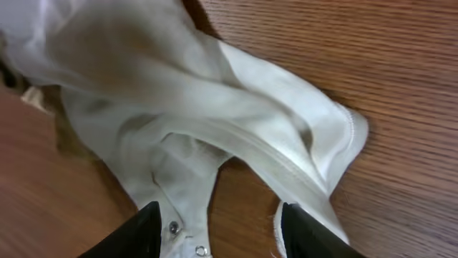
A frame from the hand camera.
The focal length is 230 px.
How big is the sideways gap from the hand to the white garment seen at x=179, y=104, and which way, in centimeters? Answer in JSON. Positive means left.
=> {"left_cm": 3.1}
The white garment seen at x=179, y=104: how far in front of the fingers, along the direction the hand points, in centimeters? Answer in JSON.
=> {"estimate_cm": 7.2}
